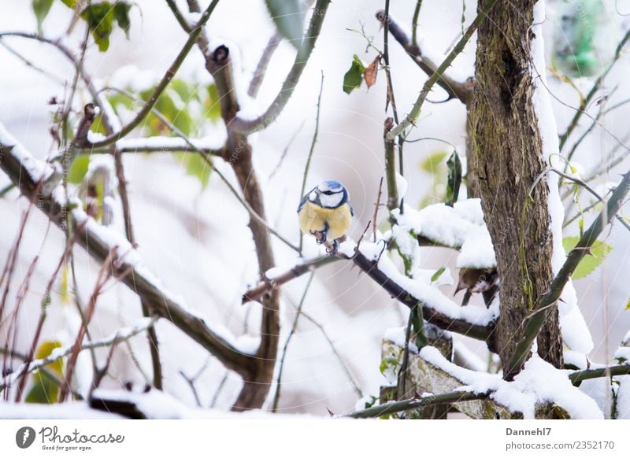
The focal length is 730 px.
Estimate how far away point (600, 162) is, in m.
0.912
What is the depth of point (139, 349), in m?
0.908
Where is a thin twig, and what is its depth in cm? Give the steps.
Pixel: (310, 153)
Edges: (299, 252), (323, 72)
Span in pixels = √((323 - 299)² + (252 - 72)²) = 182 px
Physical span ≈ 22.0 cm
Depth = focal length × physical span / span in pixels = 730 × 22.0 / 182 = 88.2 cm
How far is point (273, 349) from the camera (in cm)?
92.0
